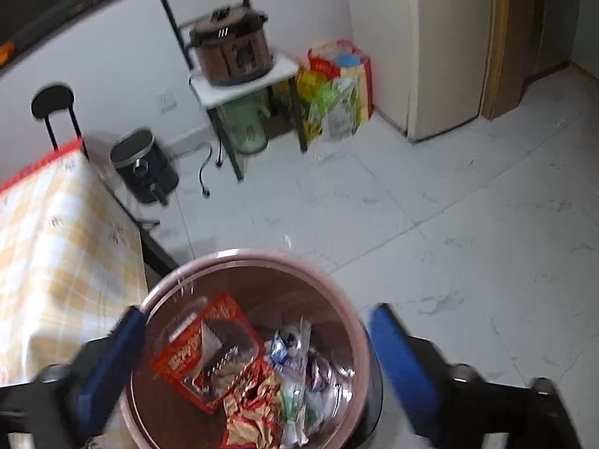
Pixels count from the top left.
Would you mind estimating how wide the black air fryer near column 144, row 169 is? Just about 9.5 inches.
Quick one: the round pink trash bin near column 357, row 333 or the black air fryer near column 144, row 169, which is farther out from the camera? Looks like the black air fryer.
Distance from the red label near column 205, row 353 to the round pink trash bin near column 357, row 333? 7.4 inches
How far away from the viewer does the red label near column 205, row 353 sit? The red label near column 205, row 353 sits about 14.4 inches away.
